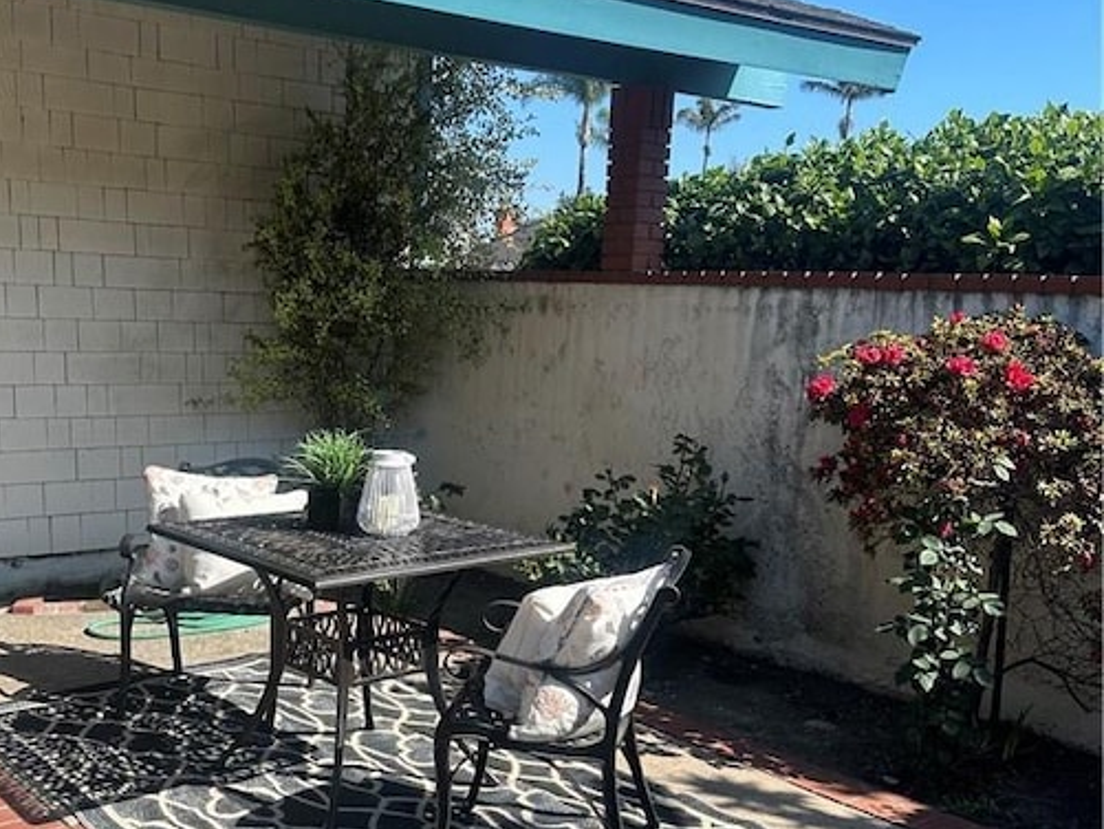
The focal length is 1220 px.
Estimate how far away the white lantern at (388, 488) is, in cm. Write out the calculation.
Opposite edges: (388, 449), (388, 537)
Real size ≈ 30.0 cm
Size in the image = 537 − 449 = 88 px
Distance from the camera = focal length × real size / size in the image = 1220 × 30.0 / 88 = 415.9 cm
